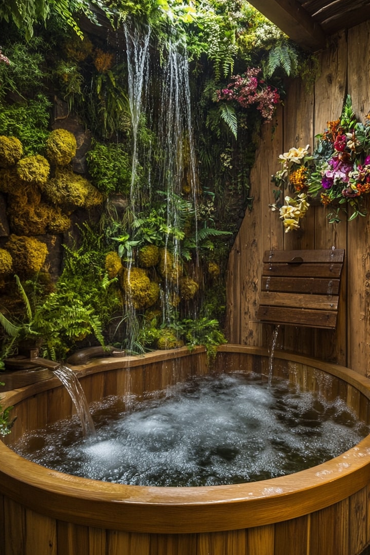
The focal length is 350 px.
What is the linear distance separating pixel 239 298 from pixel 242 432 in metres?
1.70

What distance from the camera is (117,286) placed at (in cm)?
306

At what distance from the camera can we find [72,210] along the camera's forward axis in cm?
277

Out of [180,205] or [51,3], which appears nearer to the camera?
[51,3]

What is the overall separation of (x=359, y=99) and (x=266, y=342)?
222cm

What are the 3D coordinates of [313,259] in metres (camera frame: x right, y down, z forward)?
(1.08, -0.16, 2.88)

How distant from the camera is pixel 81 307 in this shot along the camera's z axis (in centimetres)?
262

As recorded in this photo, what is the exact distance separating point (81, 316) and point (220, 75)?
2.56 m

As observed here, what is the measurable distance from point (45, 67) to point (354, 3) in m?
2.29

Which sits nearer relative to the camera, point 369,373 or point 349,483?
point 349,483

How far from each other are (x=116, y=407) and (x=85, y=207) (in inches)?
62.8

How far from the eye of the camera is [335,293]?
8.73ft

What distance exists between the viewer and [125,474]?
5.49 ft

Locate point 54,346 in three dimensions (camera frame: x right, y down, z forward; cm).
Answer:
(-96, 50, 258)

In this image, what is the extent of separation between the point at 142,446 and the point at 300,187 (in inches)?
88.6

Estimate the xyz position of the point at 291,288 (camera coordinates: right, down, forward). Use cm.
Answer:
(91, 9, 296)

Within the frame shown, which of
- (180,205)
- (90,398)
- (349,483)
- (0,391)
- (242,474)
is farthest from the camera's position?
(180,205)

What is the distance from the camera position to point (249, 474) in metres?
1.69

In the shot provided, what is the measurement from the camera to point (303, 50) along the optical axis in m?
2.91

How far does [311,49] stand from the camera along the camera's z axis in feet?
9.41

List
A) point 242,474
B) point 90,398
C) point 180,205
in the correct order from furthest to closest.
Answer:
point 180,205 > point 90,398 > point 242,474

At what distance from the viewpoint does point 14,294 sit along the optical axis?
2.44 meters

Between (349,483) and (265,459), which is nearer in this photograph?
(349,483)
